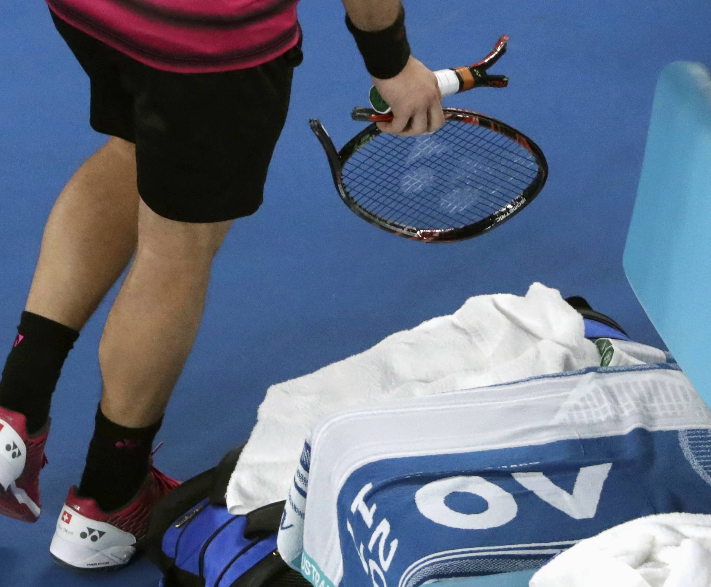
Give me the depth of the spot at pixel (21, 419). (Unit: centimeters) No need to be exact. 219
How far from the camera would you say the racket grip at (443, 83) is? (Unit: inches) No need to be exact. 85
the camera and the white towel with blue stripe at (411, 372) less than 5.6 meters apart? Yep
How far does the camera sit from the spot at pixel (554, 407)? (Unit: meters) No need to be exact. 1.94
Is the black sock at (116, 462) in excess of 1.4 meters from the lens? Yep
